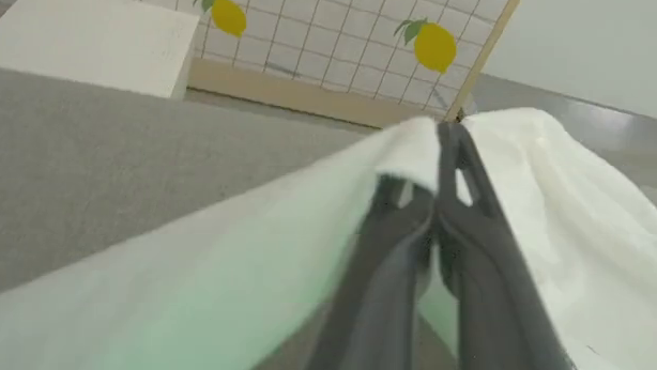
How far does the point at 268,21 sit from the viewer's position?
2.725 feet

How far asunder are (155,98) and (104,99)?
0.101 feet

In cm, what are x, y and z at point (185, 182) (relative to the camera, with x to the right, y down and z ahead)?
(-7.9, -0.3, 31.4)

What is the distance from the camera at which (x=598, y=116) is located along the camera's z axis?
133.0 cm

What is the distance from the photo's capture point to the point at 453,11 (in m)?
0.81

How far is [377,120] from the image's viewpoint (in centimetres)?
98.1

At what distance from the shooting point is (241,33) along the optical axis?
0.85m

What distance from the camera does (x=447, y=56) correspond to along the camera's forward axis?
34.60 inches

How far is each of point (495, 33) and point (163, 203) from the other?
71.2 centimetres

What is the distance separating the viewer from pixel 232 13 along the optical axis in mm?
820

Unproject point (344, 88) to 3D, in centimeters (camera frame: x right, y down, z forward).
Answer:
(2.6, -17.5, 92.9)

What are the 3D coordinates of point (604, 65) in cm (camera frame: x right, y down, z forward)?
(64.8, -27.8, 113.5)

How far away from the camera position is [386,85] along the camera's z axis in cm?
92.3

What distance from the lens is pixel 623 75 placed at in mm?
1157
